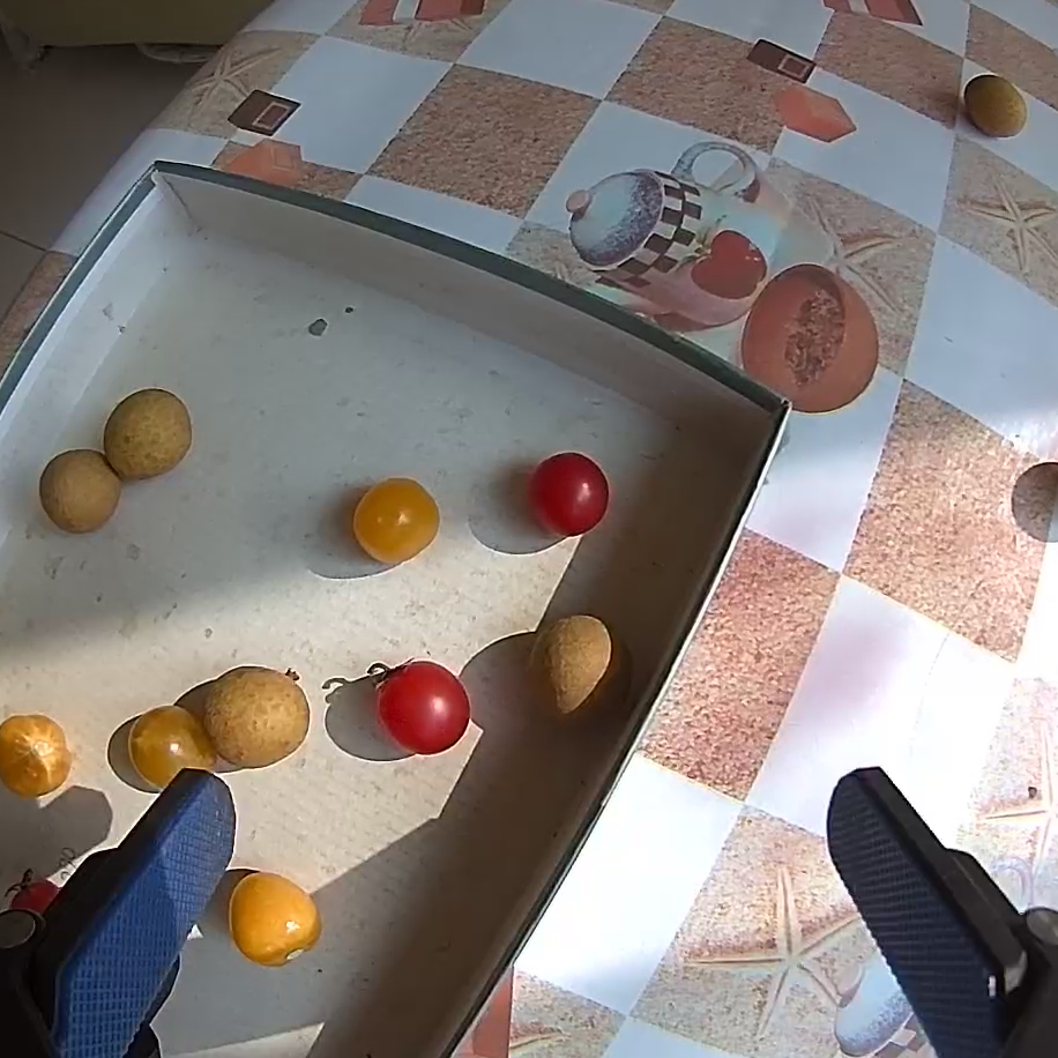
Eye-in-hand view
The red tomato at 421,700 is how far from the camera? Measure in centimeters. Maybe 15.9 centimeters.
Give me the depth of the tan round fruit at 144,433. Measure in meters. Its depth is about 0.172 meters.
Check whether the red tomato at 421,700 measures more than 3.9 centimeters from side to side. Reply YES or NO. NO
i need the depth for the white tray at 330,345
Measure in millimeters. It's about 197 millimeters away.
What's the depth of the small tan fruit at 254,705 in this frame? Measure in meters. I'd estimate 0.155 meters.
